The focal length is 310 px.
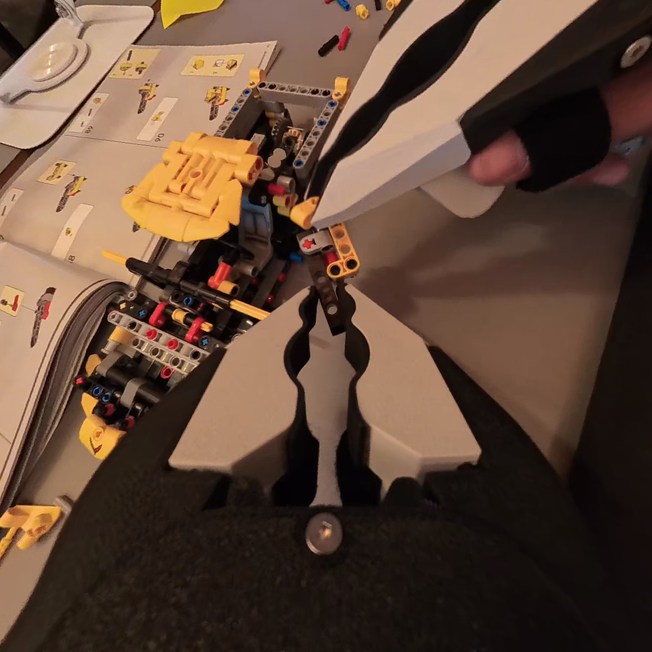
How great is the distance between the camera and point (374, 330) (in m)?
0.103

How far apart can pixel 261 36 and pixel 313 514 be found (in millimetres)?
402

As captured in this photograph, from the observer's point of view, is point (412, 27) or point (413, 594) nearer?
point (413, 594)

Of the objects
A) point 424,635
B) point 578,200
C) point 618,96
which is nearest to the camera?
point 424,635

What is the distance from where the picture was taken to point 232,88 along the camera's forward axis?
27.5cm

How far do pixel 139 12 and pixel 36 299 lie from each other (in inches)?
15.22

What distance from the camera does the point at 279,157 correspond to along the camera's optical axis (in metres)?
0.188

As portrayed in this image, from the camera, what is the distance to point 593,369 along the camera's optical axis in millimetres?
146

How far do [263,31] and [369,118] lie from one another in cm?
28.9

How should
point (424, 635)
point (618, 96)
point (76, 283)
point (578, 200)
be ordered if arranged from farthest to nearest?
point (76, 283) → point (578, 200) → point (618, 96) → point (424, 635)

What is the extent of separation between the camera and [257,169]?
15.4 centimetres

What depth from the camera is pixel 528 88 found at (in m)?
0.075

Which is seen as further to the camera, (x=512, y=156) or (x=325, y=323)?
(x=325, y=323)

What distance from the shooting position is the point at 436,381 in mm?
84

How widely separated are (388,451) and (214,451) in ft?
0.122

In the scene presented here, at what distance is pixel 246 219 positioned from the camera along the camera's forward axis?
186 millimetres

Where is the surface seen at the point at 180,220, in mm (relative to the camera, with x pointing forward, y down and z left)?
(148, -50, 69)

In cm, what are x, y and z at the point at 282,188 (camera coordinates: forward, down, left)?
(16.4, -7.3, 2.3)

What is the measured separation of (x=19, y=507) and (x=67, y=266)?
0.495ft

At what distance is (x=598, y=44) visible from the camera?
0.219 feet

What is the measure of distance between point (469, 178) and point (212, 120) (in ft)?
0.815

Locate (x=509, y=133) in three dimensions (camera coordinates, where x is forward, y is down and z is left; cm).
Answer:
(9.2, -5.9, -5.6)

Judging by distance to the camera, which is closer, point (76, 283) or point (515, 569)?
point (515, 569)
